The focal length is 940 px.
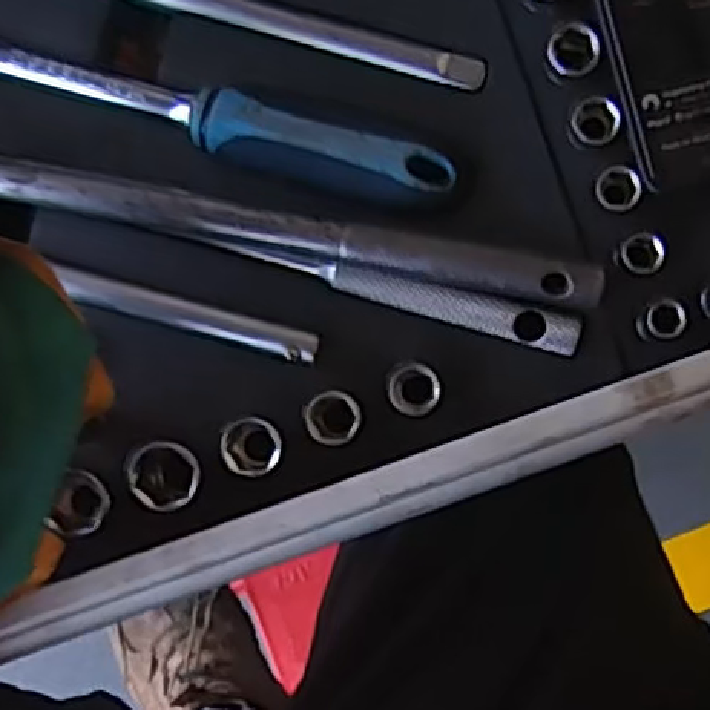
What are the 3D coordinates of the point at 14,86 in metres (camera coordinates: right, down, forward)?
(-0.130, -0.103, 0.388)

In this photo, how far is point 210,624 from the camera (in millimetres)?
733

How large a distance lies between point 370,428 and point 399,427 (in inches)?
0.43

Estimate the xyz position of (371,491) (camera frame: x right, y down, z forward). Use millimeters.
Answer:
(6, 47, 324)

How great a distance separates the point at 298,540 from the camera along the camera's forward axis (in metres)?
0.331

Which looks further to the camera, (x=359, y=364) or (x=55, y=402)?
(x=359, y=364)

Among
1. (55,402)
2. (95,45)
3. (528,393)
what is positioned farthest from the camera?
(95,45)

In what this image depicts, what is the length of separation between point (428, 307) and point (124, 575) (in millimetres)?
145

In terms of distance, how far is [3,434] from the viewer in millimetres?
314

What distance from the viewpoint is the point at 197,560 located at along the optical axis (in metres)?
0.329

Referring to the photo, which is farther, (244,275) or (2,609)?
(244,275)

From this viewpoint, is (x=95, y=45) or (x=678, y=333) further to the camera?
(x=95, y=45)

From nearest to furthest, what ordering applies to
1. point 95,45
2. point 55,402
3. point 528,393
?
1. point 55,402
2. point 528,393
3. point 95,45

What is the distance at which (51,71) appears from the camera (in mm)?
378

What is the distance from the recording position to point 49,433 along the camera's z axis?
31.8cm

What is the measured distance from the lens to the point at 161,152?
375 millimetres

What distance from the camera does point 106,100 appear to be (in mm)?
378

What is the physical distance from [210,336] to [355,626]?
165 mm

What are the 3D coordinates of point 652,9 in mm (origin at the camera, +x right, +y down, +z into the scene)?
(111, -128, 347)

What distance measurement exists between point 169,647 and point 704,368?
554 millimetres

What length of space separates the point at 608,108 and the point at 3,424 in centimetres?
23.9

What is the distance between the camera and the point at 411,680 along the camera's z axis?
16.35 inches

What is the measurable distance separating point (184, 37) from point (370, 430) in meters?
0.170
